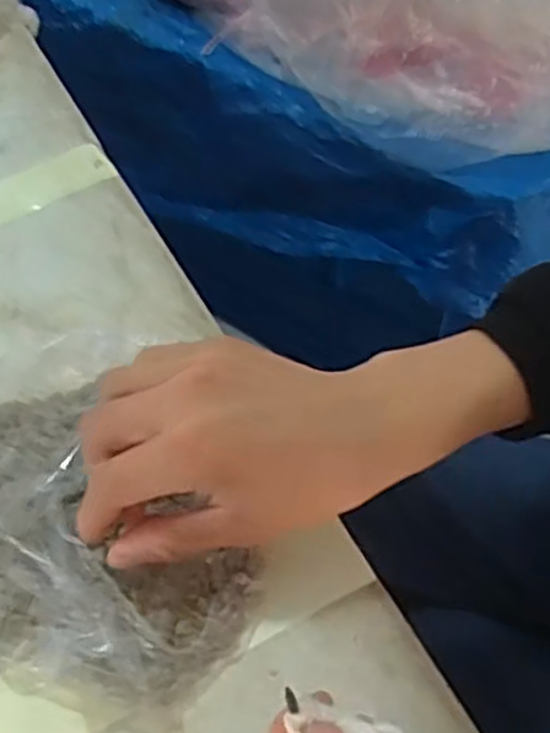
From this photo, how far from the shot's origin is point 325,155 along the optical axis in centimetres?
82.4

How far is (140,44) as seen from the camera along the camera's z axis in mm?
911

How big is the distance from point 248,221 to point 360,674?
72.5cm

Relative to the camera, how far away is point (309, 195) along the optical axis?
0.896m

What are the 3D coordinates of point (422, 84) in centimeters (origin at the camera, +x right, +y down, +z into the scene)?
(15.3, -29.2, 75.8)

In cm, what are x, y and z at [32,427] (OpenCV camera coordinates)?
(-12.5, 3.0, 39.7)

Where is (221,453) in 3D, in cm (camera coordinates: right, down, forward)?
(-2.1, 3.2, 29.6)

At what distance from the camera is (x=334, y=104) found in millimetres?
762

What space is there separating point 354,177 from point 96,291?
44.2 centimetres

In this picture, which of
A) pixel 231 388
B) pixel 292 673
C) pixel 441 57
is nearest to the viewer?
pixel 231 388

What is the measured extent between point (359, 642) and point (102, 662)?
0.110 meters

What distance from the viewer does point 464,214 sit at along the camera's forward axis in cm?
76.0

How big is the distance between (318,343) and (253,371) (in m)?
0.819

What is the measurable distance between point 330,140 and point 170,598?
22.73 inches

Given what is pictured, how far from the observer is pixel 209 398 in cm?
30.1

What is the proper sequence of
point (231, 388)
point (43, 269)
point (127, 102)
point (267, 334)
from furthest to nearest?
point (267, 334)
point (127, 102)
point (43, 269)
point (231, 388)

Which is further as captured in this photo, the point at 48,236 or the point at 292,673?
the point at 48,236

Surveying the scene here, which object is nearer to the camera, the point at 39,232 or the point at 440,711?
the point at 440,711

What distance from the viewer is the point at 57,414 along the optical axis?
39.4cm

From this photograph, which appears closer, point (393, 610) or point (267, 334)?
point (393, 610)

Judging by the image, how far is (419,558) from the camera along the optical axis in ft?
1.660

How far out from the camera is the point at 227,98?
0.869m

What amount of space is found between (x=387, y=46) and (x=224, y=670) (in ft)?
2.157
